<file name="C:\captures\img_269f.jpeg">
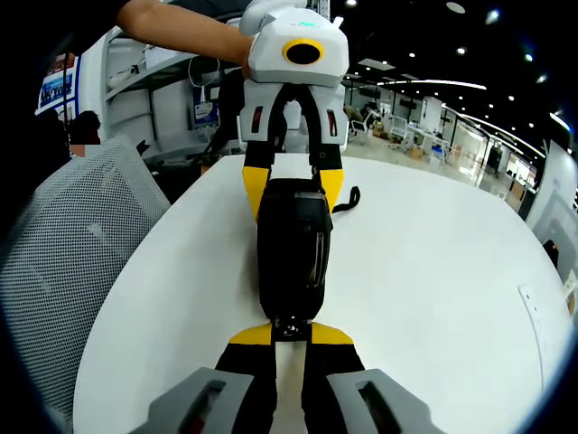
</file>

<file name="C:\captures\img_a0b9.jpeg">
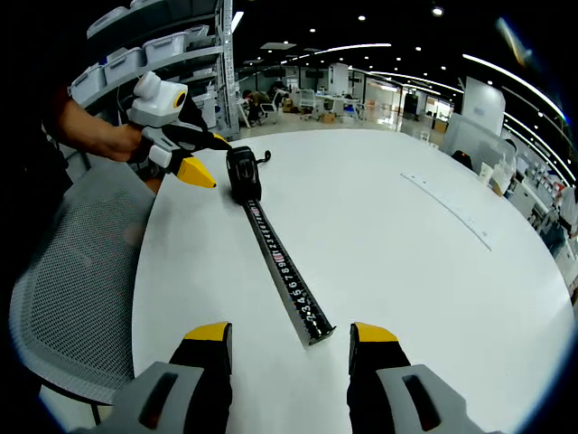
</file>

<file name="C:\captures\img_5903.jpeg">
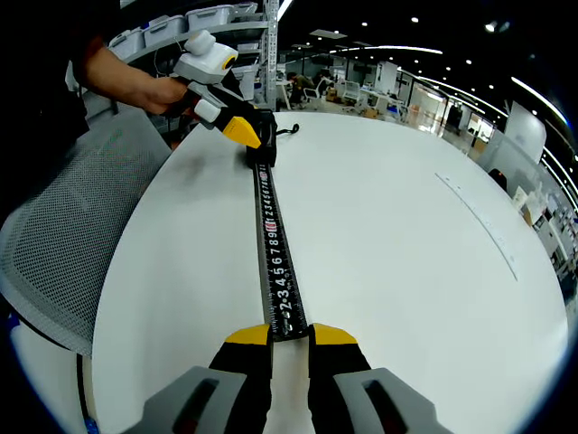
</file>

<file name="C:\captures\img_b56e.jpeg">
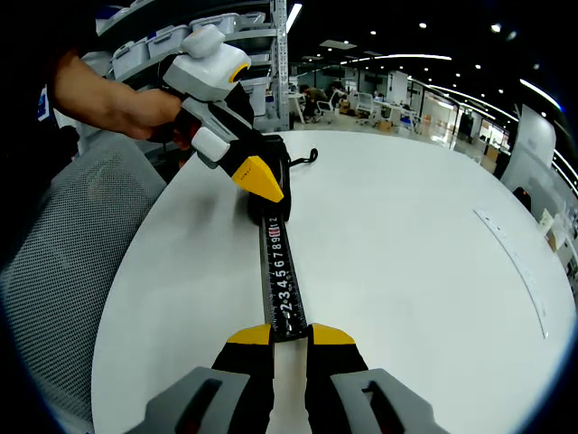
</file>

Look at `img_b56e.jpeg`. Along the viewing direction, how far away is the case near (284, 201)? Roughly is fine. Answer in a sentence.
I'd estimate 19 cm.

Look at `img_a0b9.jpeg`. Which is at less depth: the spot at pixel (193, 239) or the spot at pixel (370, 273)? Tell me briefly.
Looks like the spot at pixel (370, 273).

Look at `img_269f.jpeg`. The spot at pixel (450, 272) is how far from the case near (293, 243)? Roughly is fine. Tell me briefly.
~20 cm

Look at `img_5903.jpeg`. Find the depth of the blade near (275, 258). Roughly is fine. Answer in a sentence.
The depth is 15 cm.

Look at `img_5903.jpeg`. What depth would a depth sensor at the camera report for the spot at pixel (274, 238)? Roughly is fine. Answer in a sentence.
It's 17 cm away.

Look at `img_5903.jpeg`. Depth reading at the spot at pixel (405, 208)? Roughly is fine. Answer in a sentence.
Its depth is about 23 cm.

